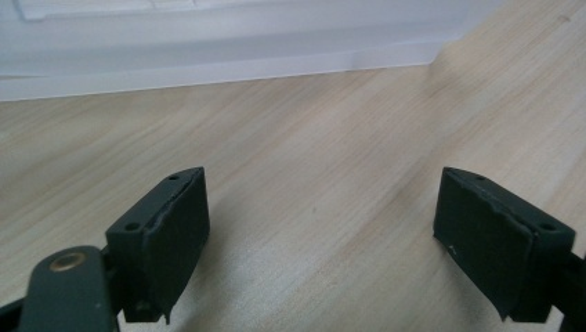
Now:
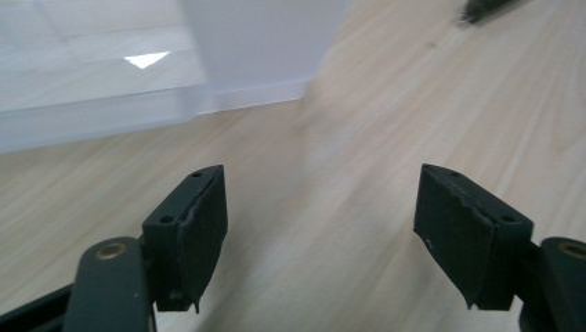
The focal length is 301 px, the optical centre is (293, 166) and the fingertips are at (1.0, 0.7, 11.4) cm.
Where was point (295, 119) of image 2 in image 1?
[425, 84]
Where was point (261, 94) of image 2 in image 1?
[396, 55]
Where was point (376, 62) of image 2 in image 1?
[505, 34]
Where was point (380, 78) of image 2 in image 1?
[511, 49]
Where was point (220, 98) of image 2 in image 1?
[352, 57]
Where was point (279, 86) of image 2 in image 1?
[417, 47]
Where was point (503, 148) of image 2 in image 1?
out of view
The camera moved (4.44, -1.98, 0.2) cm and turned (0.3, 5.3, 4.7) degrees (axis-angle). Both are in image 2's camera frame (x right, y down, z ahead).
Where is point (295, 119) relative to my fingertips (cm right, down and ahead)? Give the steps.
Match in image 1: (425, 84)
Lens distortion: small
Corrected for the turn = (425, 84) rotated by (-0.3, -5.3, -4.7) degrees = (386, 79)
Shift in x = 386 − 295 = 91 px
Pixels from centre = 386 − 293 = 93 px
Depth = (focal length × move right − pixels from centre × move ahead) / shift = (301 × 4.44 − 93 × 0.2) / 91 = (1336.44 − 18.6) / 91 = 1317.84 / 91 = 14.5 cm
Right of the camera = (x − centre x) × depth / focal length = (295 − 293) × 14.5 / 301 = 0.1 cm
Down from the camera = (y − centre y) × depth / focal length = (119 − 166) × 14.5 / 301 = -2.3 cm
Offset = (right, down, depth) − fingertips = (0.1, -2.3, 14.5) − (1.0, 0.7, 11.4) = (-0.9, -3.0, 3.1) cm
Between the fingers? no
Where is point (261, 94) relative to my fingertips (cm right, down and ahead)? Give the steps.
Match in image 1: (396, 55)
Lens distortion: small
Corrected for the turn = (396, 55) rotated by (-0.3, -5.3, -4.7) degrees = (357, 53)
Shift in x = 357 − 261 = 96 px
Pixels from centre = 357 − 293 = 64 px
Depth = (focal length × move right − pixels from centre × move ahead) / shift = (301 × 4.44 − 64 × 0.2) / 96 = (1336.44 − 12.8) / 96 = 1323.64 / 96 = 13.8 cm
Right of the camera = (x − centre x) × depth / focal length = (261 − 293) × 13.8 / 301 = -1.5 cm
Down from the camera = (y − centre y) × depth / focal length = (94 − 166) × 13.8 / 301 = -3.3 cm
Offset = (right, down, depth) − fingertips = (-1.5, -3.3, 13.8) − (1.0, 0.7, 11.4) = (-2.5, -4.0, 2.4) cm
Between the fingers? no
